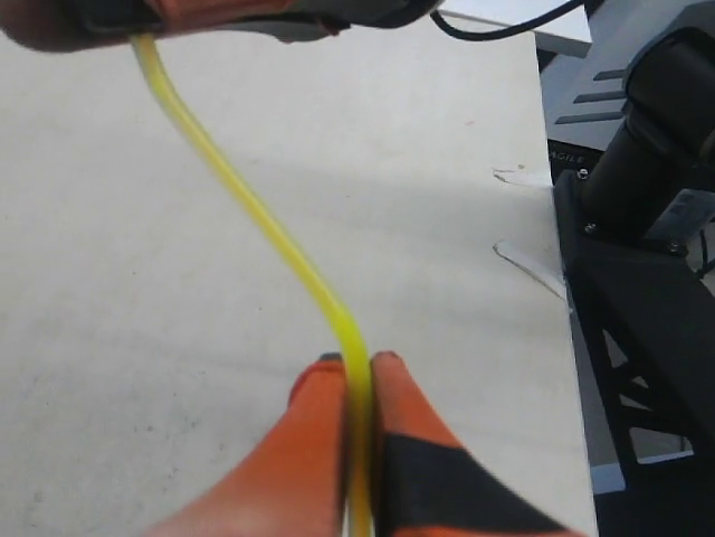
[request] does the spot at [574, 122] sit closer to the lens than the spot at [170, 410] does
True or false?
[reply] False
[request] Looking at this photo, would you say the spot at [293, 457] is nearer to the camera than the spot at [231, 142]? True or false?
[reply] True
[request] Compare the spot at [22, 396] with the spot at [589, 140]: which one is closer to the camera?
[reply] I'd say the spot at [22, 396].
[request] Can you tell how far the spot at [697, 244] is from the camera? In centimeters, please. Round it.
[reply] The depth is 53 centimetres.
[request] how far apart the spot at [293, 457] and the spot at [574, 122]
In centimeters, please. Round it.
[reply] It's about 174 centimetres.
